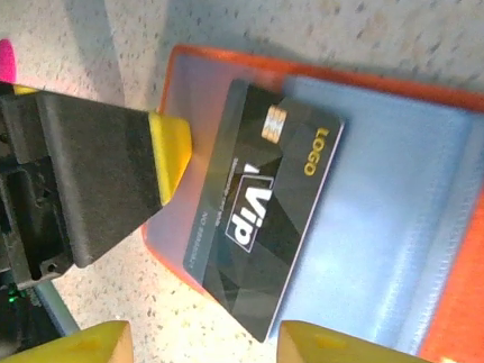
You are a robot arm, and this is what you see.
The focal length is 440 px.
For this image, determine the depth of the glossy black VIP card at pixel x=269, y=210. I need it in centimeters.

About 15.7 cm

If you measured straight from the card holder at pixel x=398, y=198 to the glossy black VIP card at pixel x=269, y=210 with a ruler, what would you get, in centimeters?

About 4.4 cm

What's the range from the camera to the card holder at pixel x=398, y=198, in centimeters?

About 13.2 cm

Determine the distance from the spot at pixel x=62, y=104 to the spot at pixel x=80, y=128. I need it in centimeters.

About 0.9 cm

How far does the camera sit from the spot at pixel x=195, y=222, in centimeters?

About 18.8 cm

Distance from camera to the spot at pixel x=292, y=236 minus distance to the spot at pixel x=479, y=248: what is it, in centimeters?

About 2.7 cm

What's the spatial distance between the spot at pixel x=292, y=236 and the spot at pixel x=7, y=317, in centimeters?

About 28.6 cm

